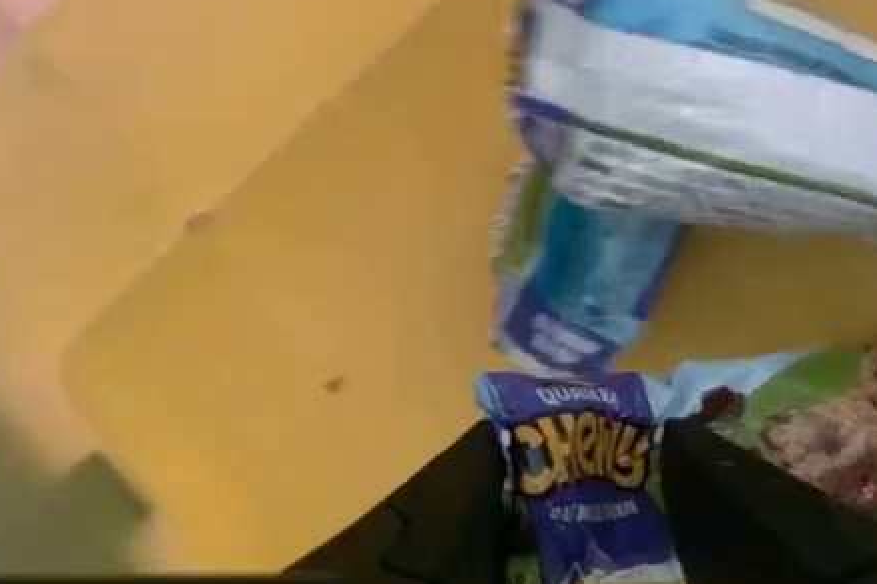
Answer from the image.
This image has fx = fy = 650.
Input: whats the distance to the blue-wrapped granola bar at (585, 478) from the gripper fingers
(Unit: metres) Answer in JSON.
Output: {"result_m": 0.012}
